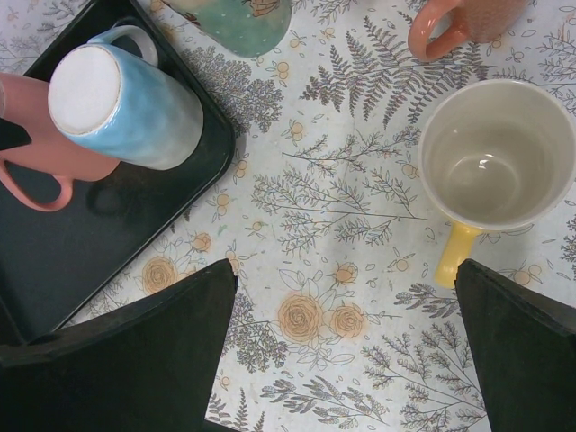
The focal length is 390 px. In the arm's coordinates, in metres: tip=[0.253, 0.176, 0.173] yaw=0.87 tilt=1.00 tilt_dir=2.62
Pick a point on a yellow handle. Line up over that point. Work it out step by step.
Yellow handle: at (463, 236)
Going straight down, the gripper lands at: (403, 263)
Offset right in the picture ≈ 0.045 m
Offset up in the picture ≈ 0.015 m
Picture right, in the arm's axes = (cos(yaw), sin(yaw)) = (cos(0.87), sin(0.87)) = (0.645, 0.764)
Picture up, in the arm's axes = (-sin(yaw), cos(yaw)) = (-0.764, 0.645)
Move = offset right · picture right + offset up · picture up = 0.045 · (0.645, 0.764) + 0.015 · (-0.764, 0.645) = (0.018, 0.044) m
Target = tip + move = (0.253, 0.176) + (0.018, 0.044) = (0.271, 0.220) m
Distance to move = √(0.018² + 0.044²) = 0.048 m
Already lined up (within 0.02 m)? 0.048 ≥ 0.02, so no
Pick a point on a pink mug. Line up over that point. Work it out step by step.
Pink mug: at (7, 94)
Going straight down, the gripper lands at: (403, 263)
Offset right in the picture ≈ -0.298 m
Offset up in the picture ≈ 0.135 m
Picture right, in the arm's axes = (cos(yaw), sin(yaw)) = (cos(0.87), sin(0.87)) = (0.645, 0.764)
Picture up, in the arm's axes = (-sin(yaw), cos(yaw)) = (-0.764, 0.645)
Move = offset right · picture right + offset up · picture up = -0.298 · (0.645, 0.764) + 0.135 · (-0.764, 0.645) = (-0.295, -0.141) m
Target = tip + move = (0.253, 0.176) + (-0.295, -0.141) = (-0.042, 0.035) m
Distance to move = √((-0.295)² + (-0.141)²) = 0.327 m
Already lined up (within 0.02 m)? 0.327 ≥ 0.02, so no
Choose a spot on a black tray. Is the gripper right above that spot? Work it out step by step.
Black tray: at (41, 258)
Going straight down, the gripper lands at: (403, 263)
Offset right in the picture ≈ -0.381 m
Offset up in the picture ≈ 0.005 m
Picture right, in the arm's axes = (cos(yaw), sin(yaw)) = (cos(0.87), sin(0.87)) = (0.645, 0.764)
Picture up, in the arm's axes = (-sin(yaw), cos(yaw)) = (-0.764, 0.645)
Move = offset right · picture right + offset up · picture up = -0.381 · (0.645, 0.764) + 0.005 · (-0.764, 0.645) = (-0.250, -0.288) m
Target = tip + move = (0.253, 0.176) + (-0.250, -0.288) = (0.003, -0.112) m
Distance to move = √((-0.250)² + (-0.288)²) = 0.381 m
Lined up (within 0.02 m)? 0.381 ≥ 0.02, so no
